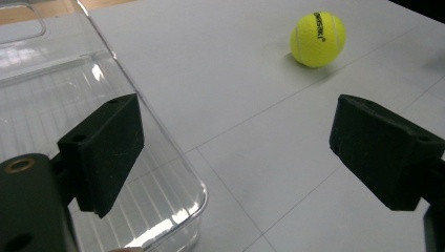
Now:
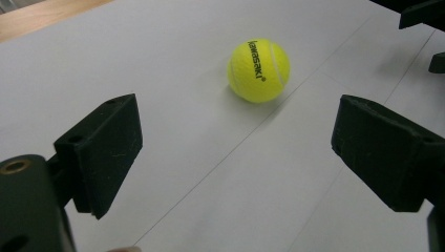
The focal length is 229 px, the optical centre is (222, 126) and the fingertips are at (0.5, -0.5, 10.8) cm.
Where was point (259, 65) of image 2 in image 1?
[321, 28]
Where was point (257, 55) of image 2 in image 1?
[321, 20]
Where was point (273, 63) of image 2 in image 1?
[333, 27]
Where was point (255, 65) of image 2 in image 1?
[318, 28]
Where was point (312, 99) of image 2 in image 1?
[360, 74]
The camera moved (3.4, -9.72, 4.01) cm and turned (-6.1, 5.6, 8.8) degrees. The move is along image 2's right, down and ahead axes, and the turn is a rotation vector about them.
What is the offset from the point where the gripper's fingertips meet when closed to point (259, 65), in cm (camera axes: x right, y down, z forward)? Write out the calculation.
Same point in image 1: (321, 28)
Lens distortion: small
With the camera's turn undone = (321, 28) rotated by (6.1, -5.6, -8.8) degrees = (282, -11)
Shift in y = -11 − 65 = -76 px
Pixels from centre = -11 − 126 = -137 px
Depth = (focal length × move down − pixels from centre × move ahead) / shift = (229 × (-9.72) − (-137) × 4.01) / (-76) = (-2225.88 − (-549.37)) / (-76) = -1676.51 / (-76) = 22.1 cm
Right of the camera = (x − centre x) × depth / focal length = (259 − 222) × 22.1 / 229 = 3.6 cm
Down from the camera = (y − centre y) × depth / focal length = (65 − 126) × 22.1 / 229 = -5.9 cm
Offset = (right, down, depth) − fingertips = (3.6, -5.9, 22.1) − (0.5, -0.5, 10.8) = (3.1, -5.4, 11.3) cm
Between the fingers? no
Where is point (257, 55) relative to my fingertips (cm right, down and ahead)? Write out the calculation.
Same point in image 1: (321, 20)
Lens distortion: small
With the camera's turn undone = (321, 20) rotated by (6.1, -5.6, -8.8) degrees = (281, -20)
Shift in y = -20 − 55 = -75 px
Pixels from centre = -20 − 126 = -146 px
Depth = (focal length × move down − pixels from centre × move ahead) / shift = (229 × (-9.72) − (-146) × 4.01) / (-75) = (-2225.88 − (-585.46)) / (-75) = -1640.42 / (-75) = 21.9 cm
Right of the camera = (x − centre x) × depth / focal length = (257 − 222) × 21.9 / 229 = 3.3 cm
Down from the camera = (y − centre y) × depth / focal length = (55 − 126) × 21.9 / 229 = -6.8 cm
Offset = (right, down, depth) − fingertips = (3.3, -6.8, 21.9) − (0.5, -0.5, 10.8) = (2.8, -6.3, 11.1) cm
Between the fingers? no
